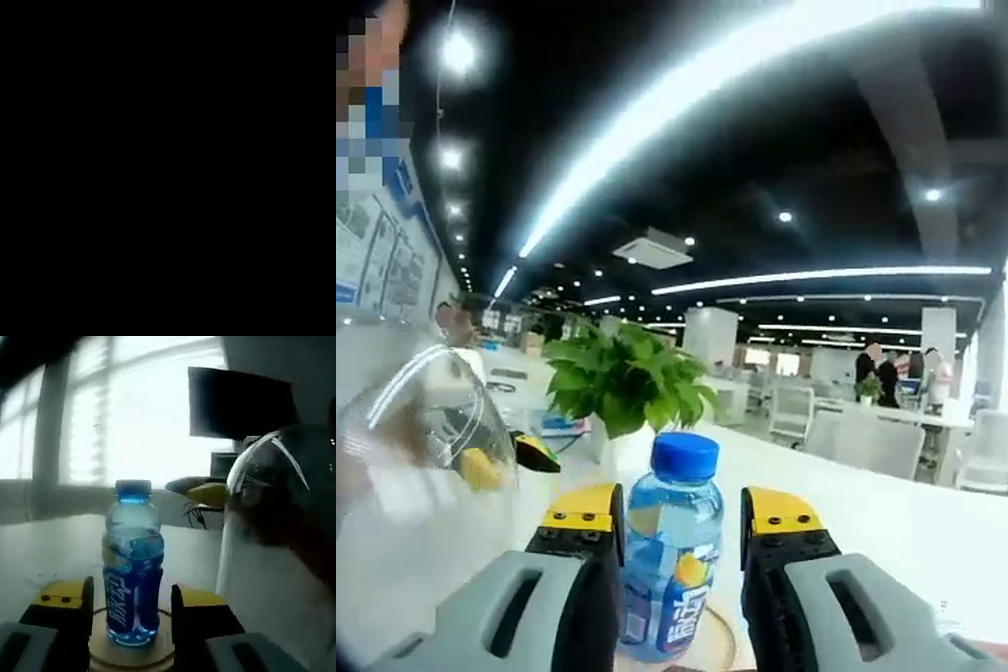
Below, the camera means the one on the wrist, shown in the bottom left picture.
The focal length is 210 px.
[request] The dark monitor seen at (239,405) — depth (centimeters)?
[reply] about 95.0 cm
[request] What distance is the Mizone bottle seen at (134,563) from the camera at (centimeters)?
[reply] about 20.6 cm
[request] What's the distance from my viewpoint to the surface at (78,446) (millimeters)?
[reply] about 1909 mm
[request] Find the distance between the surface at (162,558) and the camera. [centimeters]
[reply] about 23.0 cm
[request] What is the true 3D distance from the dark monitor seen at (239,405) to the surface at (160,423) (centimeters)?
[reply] about 73.1 cm
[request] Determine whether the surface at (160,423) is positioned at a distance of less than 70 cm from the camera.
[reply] no
